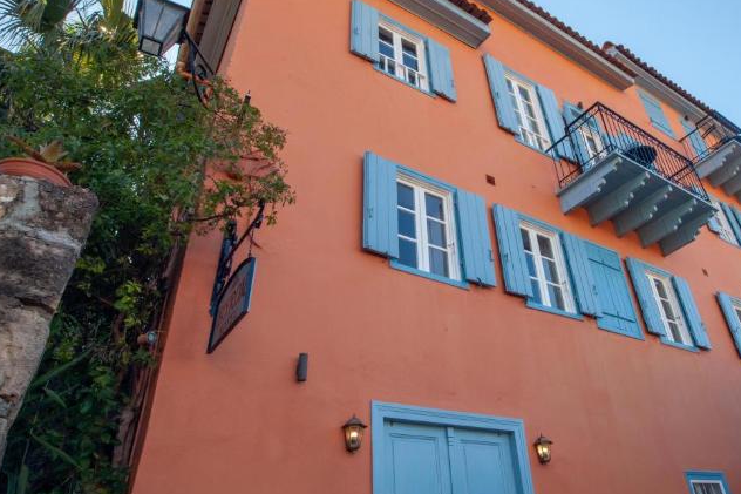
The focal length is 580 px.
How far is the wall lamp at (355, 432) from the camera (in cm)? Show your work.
Edge pixels: (356, 416), (349, 453)
Real size: about 28.4 cm
Size in pixels = sqrt((356 - 349)^2 + (453 - 416)^2) = 38 px
Depth = focal length * real size / size in pixels = 580 * 28.4 / 38 = 433.5 cm
